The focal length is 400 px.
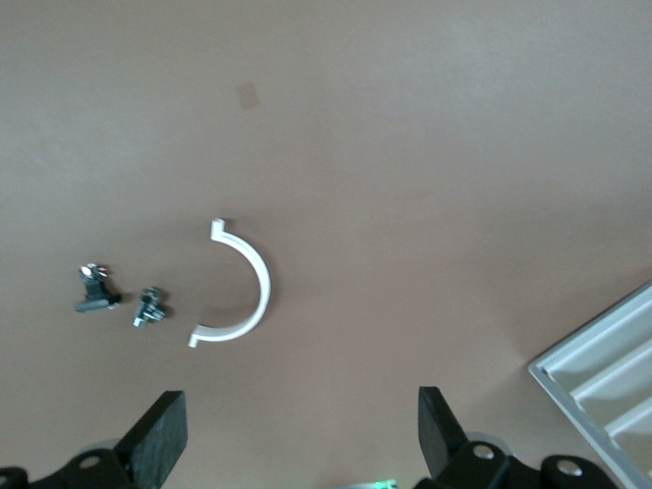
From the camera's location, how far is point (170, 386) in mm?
622

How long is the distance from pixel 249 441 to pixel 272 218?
380 millimetres

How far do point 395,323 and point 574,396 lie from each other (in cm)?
24.9

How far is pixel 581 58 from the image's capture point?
19.02 inches

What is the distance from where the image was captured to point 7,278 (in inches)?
22.62

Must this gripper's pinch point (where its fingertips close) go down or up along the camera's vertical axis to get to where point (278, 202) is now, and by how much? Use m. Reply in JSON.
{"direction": "up", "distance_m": 0.126}

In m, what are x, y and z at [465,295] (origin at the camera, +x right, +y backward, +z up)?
(0.197, -0.573, -0.068)

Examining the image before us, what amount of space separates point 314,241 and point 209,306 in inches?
7.27

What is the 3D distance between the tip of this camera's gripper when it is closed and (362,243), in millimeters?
399

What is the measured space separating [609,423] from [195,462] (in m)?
0.613

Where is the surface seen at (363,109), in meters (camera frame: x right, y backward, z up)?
(0.043, -0.503, 0.178)

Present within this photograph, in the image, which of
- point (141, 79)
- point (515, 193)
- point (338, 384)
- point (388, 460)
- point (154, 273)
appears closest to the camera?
point (141, 79)

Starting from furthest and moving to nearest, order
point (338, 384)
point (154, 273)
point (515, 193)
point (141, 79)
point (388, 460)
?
1. point (388, 460)
2. point (338, 384)
3. point (154, 273)
4. point (515, 193)
5. point (141, 79)

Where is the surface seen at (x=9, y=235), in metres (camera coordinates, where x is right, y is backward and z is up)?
(-0.454, -0.556, 0.019)

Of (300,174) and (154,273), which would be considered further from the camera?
(154,273)

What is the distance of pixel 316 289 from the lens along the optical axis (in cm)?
57.3

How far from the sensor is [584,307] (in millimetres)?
575

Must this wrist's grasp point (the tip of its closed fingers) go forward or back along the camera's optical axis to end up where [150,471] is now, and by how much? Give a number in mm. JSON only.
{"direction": "back", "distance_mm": 43}

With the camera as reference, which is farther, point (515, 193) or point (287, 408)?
point (287, 408)

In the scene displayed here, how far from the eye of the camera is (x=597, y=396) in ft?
1.658

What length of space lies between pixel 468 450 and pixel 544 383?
53.8cm

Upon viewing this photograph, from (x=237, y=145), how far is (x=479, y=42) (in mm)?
328

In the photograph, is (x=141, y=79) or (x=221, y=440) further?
(x=221, y=440)

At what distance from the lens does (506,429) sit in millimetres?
637

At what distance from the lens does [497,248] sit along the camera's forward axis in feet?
1.812

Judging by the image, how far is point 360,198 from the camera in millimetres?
535

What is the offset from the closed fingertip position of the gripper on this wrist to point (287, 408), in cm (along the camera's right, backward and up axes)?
(-5.6, -46.6, -19.2)
